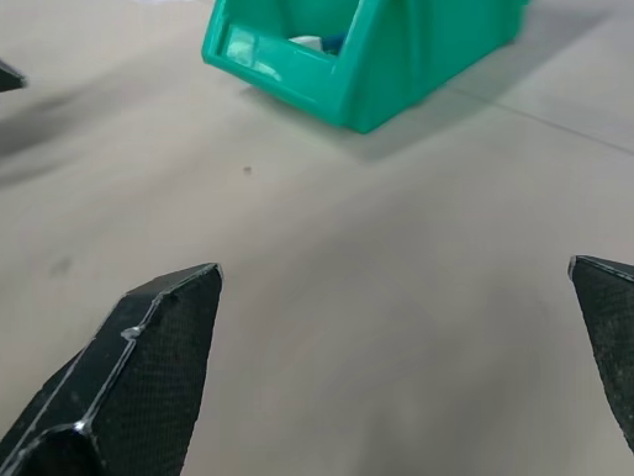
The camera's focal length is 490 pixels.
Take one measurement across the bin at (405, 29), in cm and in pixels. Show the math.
True size ≈ 17.6 cm
Edges: (206, 29), (518, 29)
Apparent size = 518 − 206 = 312 px
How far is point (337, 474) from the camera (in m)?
0.118
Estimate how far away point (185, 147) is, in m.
0.254
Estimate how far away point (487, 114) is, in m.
0.237
